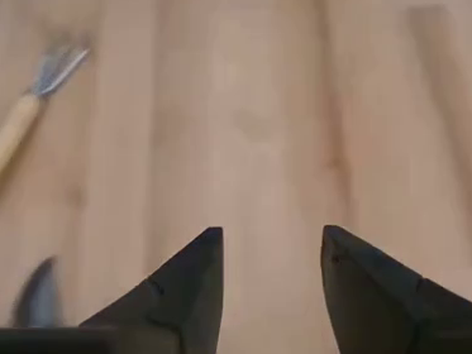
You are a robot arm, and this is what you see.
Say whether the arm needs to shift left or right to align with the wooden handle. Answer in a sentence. Horizontally, the wooden handle is offset from the gripper to the left.
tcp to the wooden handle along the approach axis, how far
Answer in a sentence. Looking down the gripper's axis, the fingertips are behind the wooden handle by 183 mm.
